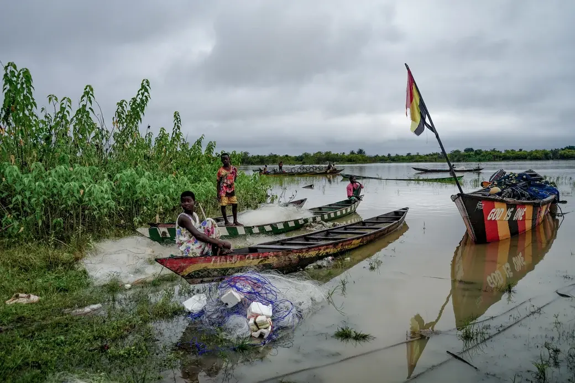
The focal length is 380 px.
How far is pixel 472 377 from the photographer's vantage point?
3258 millimetres

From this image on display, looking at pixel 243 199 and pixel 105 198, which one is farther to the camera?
pixel 243 199

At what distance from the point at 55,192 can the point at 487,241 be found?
28.3ft

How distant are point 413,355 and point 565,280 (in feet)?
12.6

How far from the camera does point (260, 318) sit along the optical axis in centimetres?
395

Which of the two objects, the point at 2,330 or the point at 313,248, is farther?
the point at 313,248

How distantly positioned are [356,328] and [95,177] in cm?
592

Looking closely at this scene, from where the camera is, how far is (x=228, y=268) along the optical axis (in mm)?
5156

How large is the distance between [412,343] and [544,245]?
643 cm

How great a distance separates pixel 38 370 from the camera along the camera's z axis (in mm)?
3150

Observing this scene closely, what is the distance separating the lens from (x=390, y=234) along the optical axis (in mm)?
9180

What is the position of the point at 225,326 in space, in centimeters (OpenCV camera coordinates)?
(-66, 145, 401)

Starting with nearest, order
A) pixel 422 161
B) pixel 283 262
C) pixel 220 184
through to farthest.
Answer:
pixel 283 262 → pixel 220 184 → pixel 422 161

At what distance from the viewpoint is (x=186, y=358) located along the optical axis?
3.49 meters

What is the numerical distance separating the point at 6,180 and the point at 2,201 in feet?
2.29

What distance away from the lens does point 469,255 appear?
24.9 ft

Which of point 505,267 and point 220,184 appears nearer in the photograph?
point 505,267

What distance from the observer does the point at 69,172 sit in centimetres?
659

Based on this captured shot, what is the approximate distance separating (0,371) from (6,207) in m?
4.58

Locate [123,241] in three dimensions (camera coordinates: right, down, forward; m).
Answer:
(-3.20, 0.98, 7.31)

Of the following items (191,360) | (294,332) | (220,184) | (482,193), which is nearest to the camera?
(191,360)

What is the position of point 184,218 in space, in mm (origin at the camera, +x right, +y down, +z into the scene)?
(-1304, 343, 4750)

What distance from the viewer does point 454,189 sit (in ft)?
65.9
